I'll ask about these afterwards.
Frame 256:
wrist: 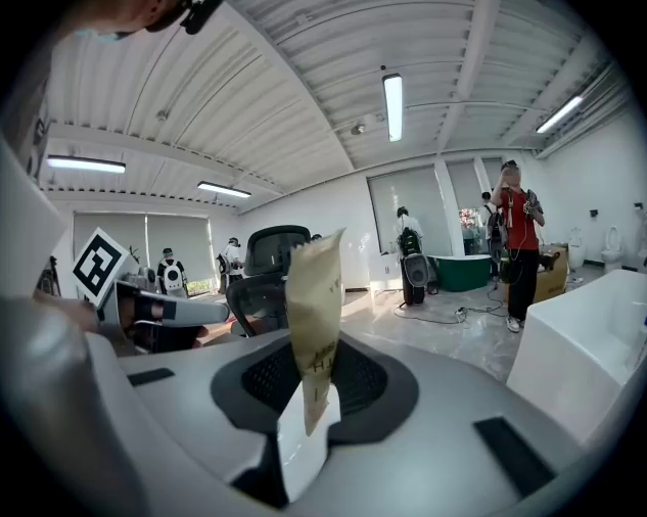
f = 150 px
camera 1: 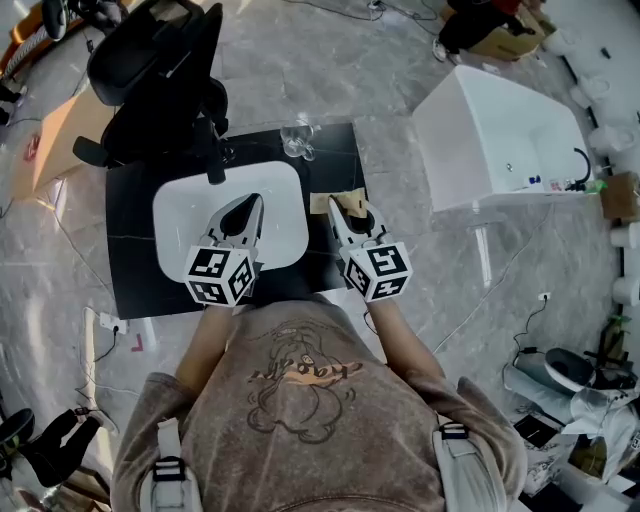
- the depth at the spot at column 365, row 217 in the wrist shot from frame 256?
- 3.27 m
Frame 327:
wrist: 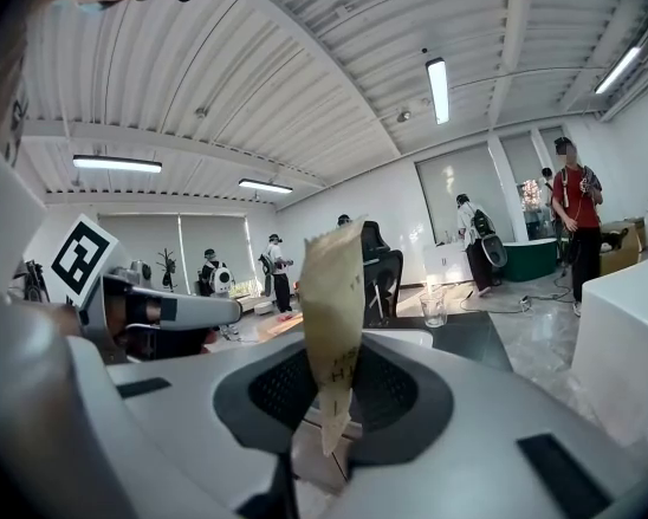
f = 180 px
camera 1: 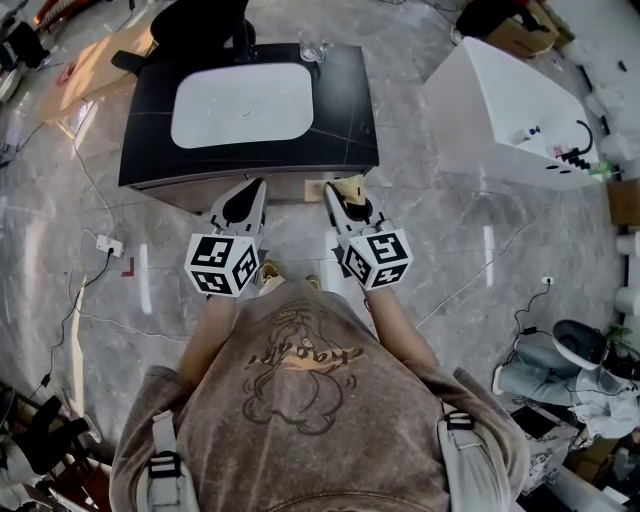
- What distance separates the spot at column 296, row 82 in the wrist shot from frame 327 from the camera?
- 1.37 m
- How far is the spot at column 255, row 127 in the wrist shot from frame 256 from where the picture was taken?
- 1.62 m
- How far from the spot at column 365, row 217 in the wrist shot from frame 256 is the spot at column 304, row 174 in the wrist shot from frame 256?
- 1.72 m
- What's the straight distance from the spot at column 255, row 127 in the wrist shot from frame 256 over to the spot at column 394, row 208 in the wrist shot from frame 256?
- 2.99 m
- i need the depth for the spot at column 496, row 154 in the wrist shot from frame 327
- 2.13 m
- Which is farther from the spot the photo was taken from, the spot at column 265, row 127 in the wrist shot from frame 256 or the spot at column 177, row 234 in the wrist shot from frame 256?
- The spot at column 177, row 234 in the wrist shot from frame 256
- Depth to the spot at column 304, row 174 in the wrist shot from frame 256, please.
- 3.28 m
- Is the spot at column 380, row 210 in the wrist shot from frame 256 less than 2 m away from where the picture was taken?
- No
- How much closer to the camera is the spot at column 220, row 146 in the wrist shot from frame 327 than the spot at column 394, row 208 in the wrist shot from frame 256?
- 0.95 m
